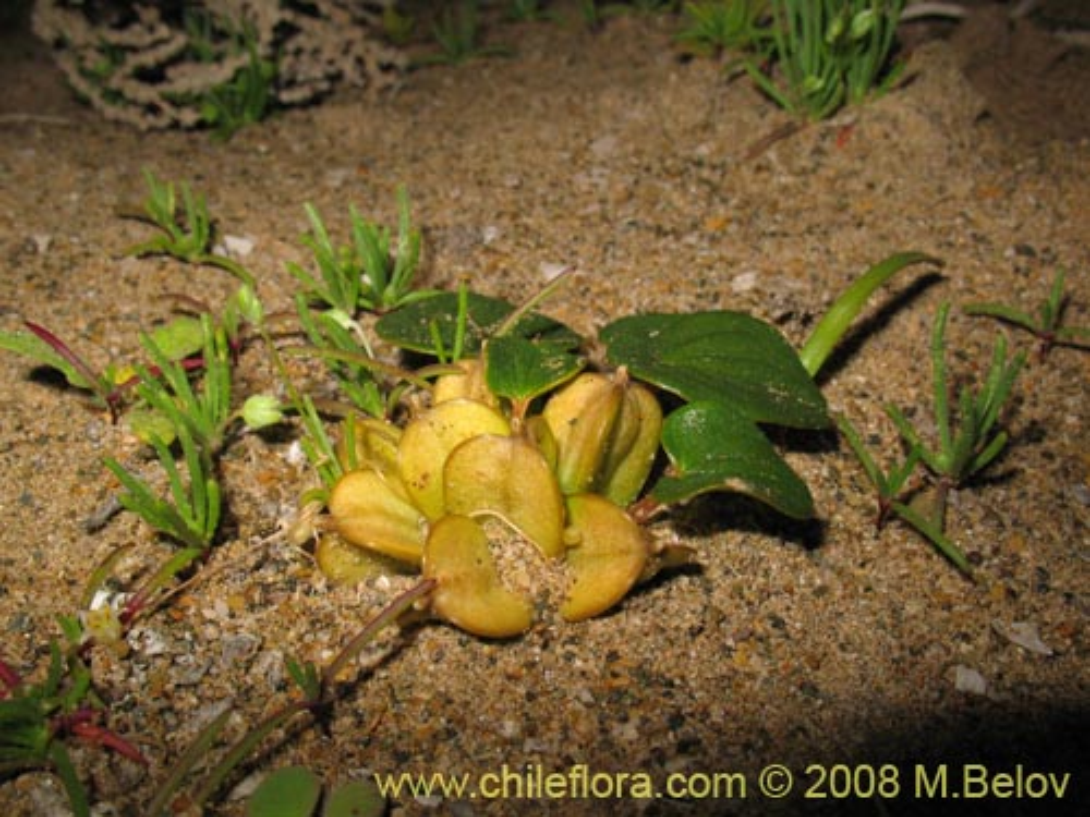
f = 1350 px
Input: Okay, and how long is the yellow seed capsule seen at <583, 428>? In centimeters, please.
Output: 1.7 cm
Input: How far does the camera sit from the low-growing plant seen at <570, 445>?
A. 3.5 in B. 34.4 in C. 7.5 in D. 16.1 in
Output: C
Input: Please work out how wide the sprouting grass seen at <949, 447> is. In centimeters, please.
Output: 2.3 cm
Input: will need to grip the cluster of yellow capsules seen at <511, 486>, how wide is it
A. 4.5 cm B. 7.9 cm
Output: A
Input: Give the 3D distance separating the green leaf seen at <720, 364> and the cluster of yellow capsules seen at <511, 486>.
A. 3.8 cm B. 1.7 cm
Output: A
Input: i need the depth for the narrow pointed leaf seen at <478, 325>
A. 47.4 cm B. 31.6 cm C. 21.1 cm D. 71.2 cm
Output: C
